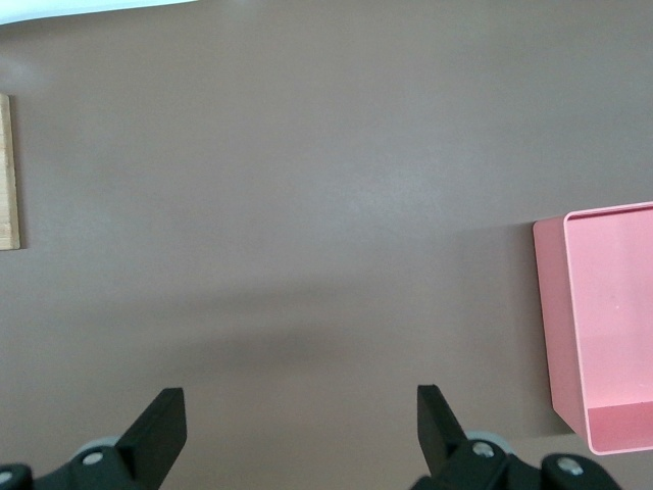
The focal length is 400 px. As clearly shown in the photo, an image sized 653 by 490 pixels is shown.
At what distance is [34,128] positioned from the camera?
0.611 metres

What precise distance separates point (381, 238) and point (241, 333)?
261mm

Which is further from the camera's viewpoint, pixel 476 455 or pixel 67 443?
pixel 67 443

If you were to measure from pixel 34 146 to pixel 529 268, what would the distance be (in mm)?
791

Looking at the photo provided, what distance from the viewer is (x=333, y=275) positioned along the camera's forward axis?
1.996 ft

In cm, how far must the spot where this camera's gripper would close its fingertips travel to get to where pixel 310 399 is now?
48.3

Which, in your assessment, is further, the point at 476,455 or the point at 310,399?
the point at 310,399

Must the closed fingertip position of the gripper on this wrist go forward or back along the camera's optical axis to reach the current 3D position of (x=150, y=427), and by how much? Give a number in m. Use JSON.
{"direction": "back", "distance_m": 0.043}

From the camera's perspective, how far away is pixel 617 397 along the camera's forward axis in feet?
1.980

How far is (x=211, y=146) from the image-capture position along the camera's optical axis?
607 millimetres

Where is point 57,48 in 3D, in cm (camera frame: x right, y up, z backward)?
(-42.1, 30.7, -60.7)

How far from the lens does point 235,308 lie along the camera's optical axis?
61.2 cm

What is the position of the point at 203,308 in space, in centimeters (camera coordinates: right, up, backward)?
(-19.5, -9.7, -61.3)

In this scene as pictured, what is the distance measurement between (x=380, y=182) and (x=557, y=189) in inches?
10.69

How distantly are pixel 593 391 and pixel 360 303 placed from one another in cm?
38.4

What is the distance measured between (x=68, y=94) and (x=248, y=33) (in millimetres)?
296

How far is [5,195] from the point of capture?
1.968 feet

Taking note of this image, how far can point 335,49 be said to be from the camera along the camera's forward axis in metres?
0.599

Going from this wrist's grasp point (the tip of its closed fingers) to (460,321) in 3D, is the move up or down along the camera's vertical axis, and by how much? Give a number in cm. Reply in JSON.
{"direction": "down", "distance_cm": 5.5}

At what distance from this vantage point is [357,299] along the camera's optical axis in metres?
0.608

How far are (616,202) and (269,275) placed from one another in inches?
21.36

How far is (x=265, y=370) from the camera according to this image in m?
0.613

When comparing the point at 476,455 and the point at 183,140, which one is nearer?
the point at 476,455

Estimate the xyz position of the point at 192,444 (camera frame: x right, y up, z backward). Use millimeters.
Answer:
(-215, -312, -617)

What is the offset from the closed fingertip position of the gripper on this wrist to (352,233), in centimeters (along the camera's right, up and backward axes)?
(4.7, 8.0, -44.3)
